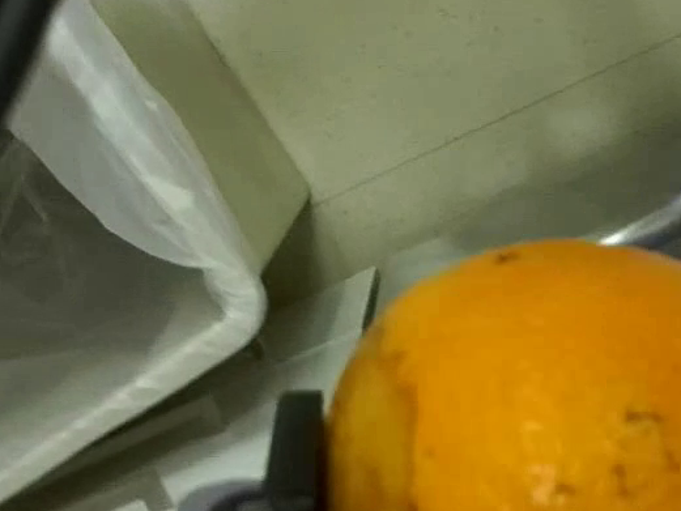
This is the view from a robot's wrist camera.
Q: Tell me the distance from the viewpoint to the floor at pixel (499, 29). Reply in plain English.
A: The floor at pixel (499, 29) appears at a camera distance of 1.26 meters.
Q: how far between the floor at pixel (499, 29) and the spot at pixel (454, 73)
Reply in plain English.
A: The vector from the floor at pixel (499, 29) to the spot at pixel (454, 73) has a length of 0.08 meters.
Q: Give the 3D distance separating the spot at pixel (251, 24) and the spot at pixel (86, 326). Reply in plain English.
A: The vector from the spot at pixel (251, 24) to the spot at pixel (86, 326) has a length of 0.53 meters.
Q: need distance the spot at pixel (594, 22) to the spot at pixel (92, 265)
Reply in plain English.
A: Measured point to point, the spot at pixel (594, 22) and the spot at pixel (92, 265) are 0.70 meters apart.
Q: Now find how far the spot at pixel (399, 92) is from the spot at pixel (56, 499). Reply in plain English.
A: A string stretched from the spot at pixel (56, 499) to the spot at pixel (399, 92) would measure 0.76 meters.
